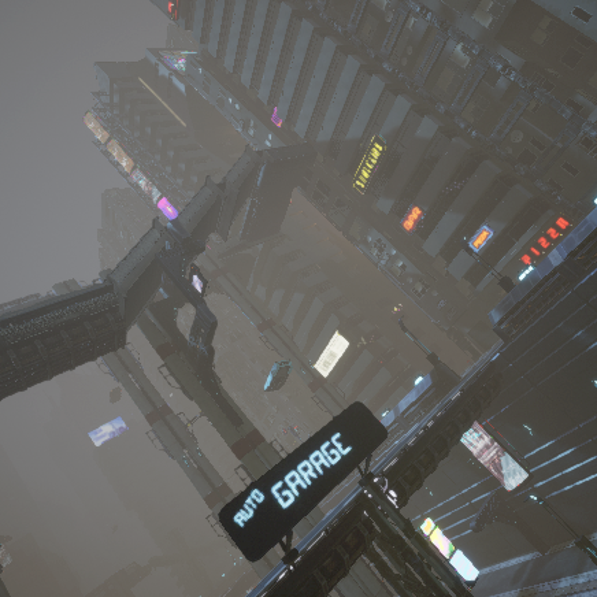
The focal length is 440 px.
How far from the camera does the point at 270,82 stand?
45479 mm

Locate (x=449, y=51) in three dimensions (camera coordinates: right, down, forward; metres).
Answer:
(12.02, -19.44, 34.83)

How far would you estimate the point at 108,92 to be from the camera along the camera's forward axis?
73.6 m

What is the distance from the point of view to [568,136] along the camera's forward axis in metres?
29.2

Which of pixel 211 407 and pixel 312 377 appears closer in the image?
pixel 211 407

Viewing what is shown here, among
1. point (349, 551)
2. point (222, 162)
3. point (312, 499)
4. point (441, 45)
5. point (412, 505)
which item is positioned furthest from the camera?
point (222, 162)

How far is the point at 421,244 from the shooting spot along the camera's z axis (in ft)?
140

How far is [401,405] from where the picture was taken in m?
35.4

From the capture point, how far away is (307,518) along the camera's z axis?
2783 centimetres

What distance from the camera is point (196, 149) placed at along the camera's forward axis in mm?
67687

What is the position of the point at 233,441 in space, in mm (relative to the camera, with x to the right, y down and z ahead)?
(-4270, 9567, 29068)

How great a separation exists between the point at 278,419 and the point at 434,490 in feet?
149

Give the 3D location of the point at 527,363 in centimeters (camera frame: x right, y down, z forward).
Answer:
(1382, 393, 2543)

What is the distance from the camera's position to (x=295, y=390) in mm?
79167

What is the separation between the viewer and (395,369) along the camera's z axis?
50993 mm

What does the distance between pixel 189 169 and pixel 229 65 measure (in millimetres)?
20586

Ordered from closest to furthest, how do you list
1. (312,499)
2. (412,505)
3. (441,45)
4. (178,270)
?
(312,499) < (178,270) < (441,45) < (412,505)

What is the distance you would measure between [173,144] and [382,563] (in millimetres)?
61593

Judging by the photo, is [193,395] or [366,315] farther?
[366,315]

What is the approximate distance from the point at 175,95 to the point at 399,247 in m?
44.9

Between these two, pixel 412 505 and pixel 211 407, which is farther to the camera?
pixel 412 505

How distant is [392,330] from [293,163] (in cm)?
2420

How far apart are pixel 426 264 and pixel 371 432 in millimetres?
27890
